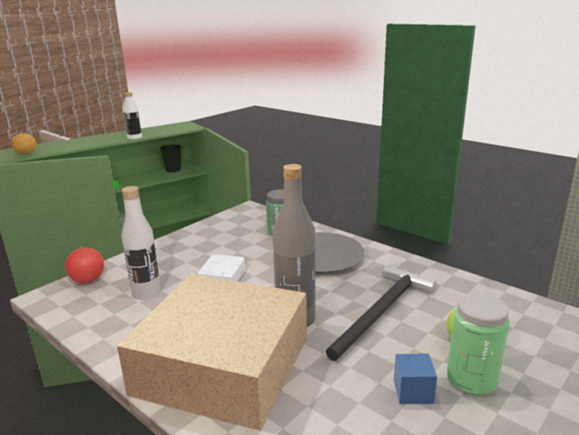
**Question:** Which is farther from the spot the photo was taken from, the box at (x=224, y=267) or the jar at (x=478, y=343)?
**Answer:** The box

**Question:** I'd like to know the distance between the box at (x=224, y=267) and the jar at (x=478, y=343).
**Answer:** Approx. 55.2 centimeters

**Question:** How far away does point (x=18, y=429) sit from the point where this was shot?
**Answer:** Approx. 187.5 centimeters

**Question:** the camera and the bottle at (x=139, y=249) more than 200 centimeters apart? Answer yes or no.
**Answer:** No

